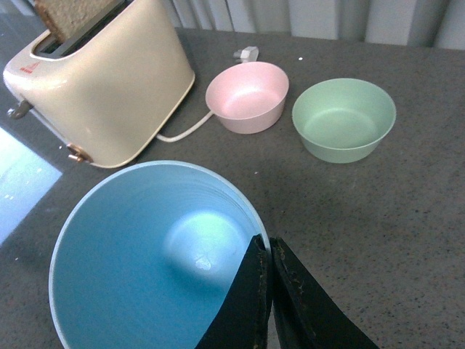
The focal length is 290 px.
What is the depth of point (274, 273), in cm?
8.4
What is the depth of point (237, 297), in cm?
6.9
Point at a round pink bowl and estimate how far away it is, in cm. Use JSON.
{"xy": [245, 96], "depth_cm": 44.7}
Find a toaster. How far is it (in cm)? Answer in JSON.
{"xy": [104, 89], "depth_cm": 34.1}
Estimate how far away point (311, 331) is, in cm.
6.0
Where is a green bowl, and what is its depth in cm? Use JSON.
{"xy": [343, 116], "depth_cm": 38.9}
